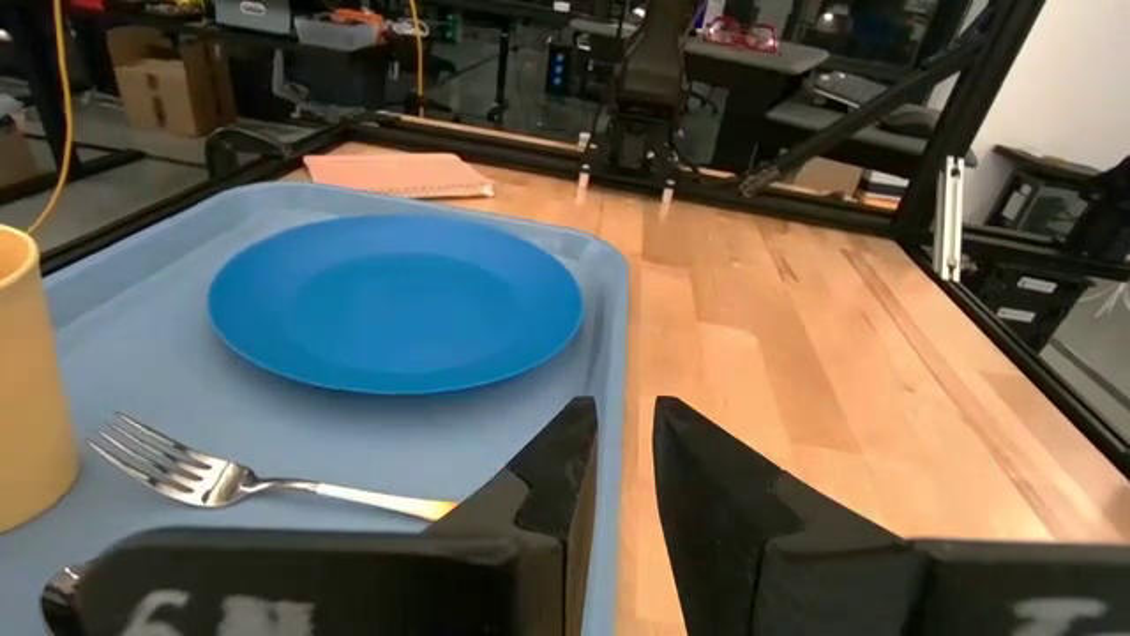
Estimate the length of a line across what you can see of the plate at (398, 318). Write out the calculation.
Physical span: about 24.6 cm
Opposite edges: (209, 304), (581, 304)
Span in pixels = 581 - 209 = 372 px
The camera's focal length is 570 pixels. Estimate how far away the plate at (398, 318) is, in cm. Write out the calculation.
Depth = focal length * physical span / span in pixels = 570 * 24.6 / 372 = 37.7 cm
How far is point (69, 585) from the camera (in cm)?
19.6
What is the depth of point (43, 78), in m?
2.02
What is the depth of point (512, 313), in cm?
43.3
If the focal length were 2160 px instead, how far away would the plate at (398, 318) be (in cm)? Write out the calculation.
Depth = focal length * physical span / span in pixels = 2160 * 24.6 / 372 = 142.8 cm
